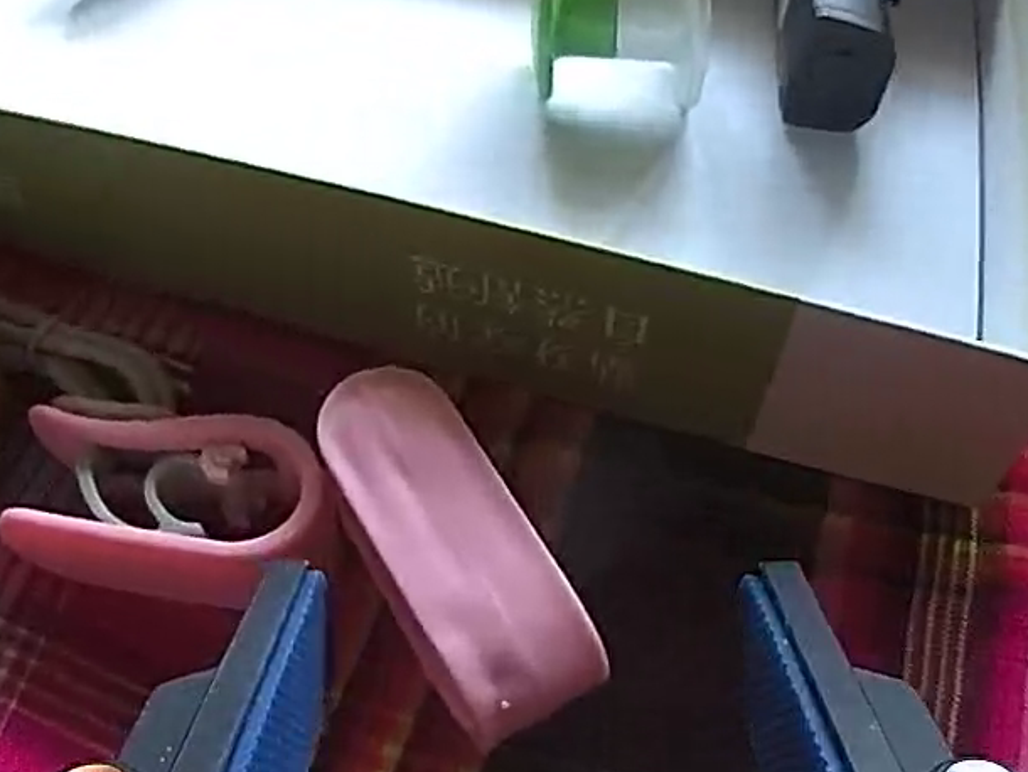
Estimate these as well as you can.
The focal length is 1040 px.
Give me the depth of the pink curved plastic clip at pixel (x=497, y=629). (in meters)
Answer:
I'd estimate 0.113 m.
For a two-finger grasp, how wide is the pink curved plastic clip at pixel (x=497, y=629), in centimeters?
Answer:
Roughly 1.9 cm.
